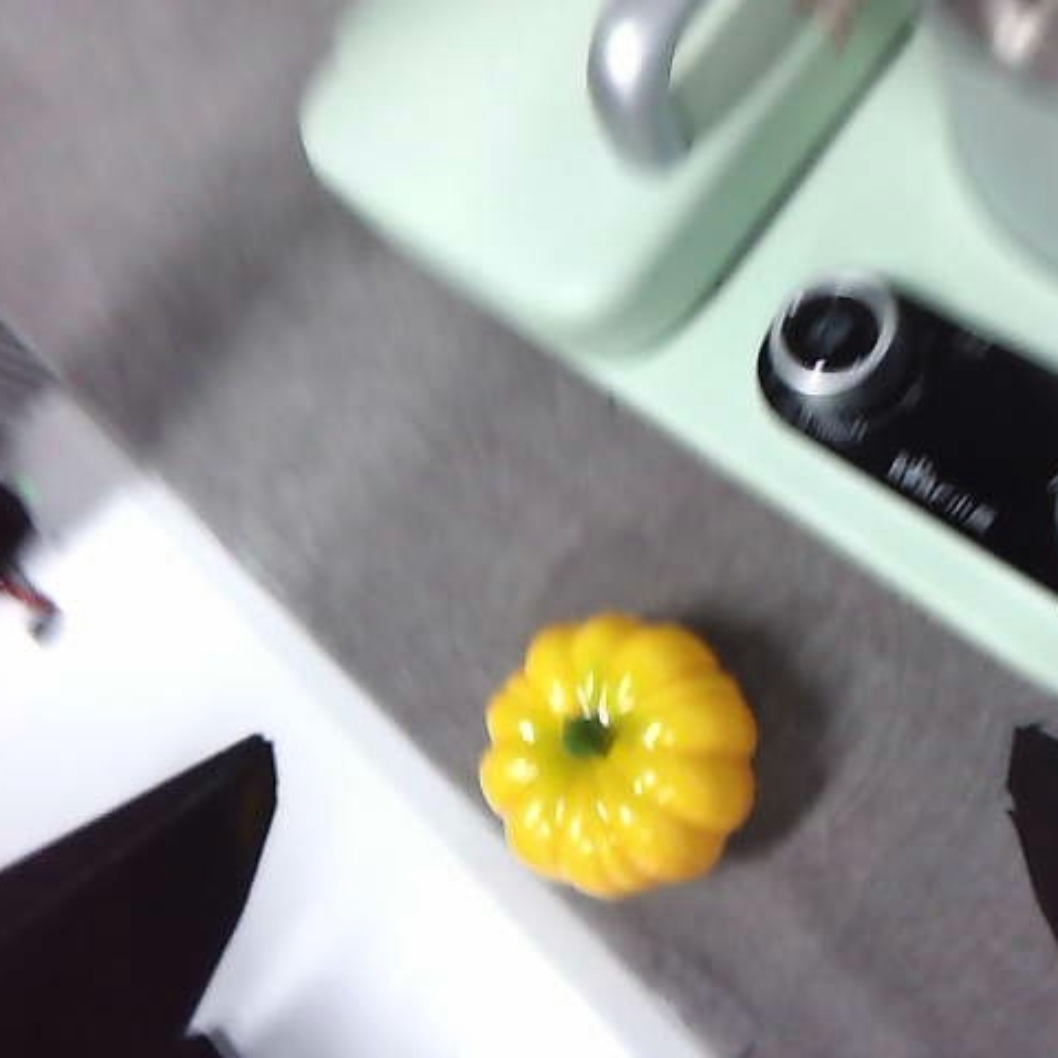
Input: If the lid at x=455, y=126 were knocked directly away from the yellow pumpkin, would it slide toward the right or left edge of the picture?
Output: left
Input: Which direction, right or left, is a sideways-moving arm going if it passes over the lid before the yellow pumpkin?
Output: right
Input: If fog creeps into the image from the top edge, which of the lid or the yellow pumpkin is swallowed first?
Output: the lid
